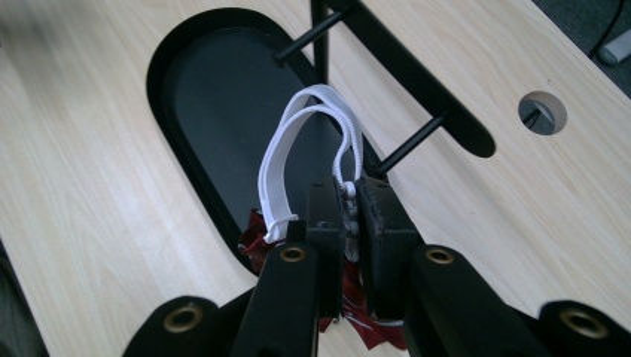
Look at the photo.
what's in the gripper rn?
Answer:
It's holding something with a white strap loop and some dark red material.
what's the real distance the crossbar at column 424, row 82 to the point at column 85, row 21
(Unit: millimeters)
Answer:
414 millimeters.
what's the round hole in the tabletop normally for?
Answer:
It's normally used to pass cables through the desk.
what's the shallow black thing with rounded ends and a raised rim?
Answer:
a black tray
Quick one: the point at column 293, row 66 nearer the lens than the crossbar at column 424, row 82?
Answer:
No.
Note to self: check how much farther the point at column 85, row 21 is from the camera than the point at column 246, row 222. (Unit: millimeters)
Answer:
62 millimeters.
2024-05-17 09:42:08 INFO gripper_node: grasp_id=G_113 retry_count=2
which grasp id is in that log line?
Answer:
The grasp id is G_113.
